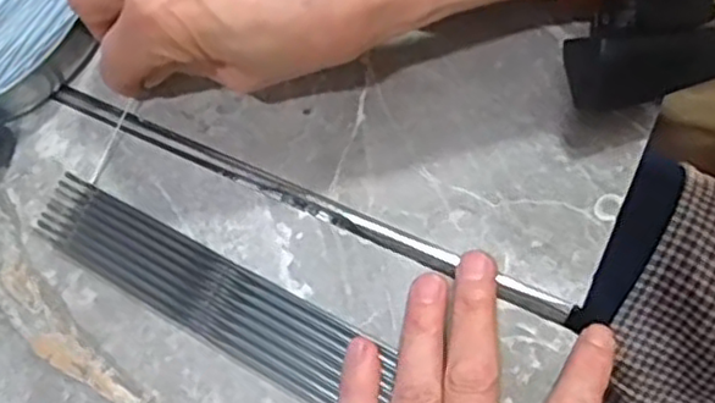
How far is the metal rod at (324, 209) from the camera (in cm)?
32.1
